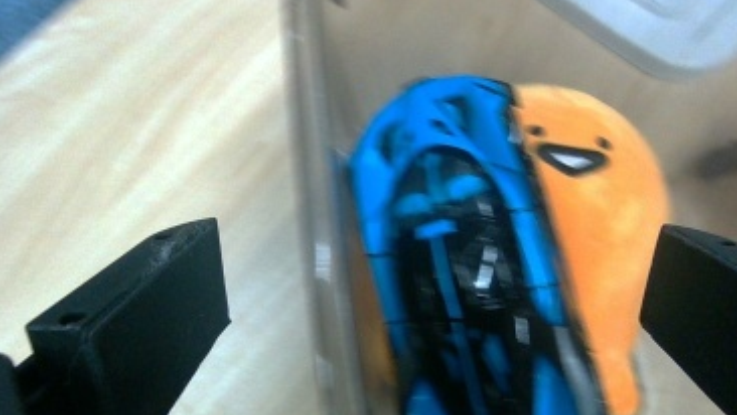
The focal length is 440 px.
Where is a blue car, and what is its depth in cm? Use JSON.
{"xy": [500, 401], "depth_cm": 12.5}
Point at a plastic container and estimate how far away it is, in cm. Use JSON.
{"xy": [375, 37], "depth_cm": 29.9}
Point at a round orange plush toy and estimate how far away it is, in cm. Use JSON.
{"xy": [599, 174], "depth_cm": 16.5}
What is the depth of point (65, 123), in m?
0.288
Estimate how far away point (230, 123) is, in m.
0.284
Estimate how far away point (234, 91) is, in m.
0.291
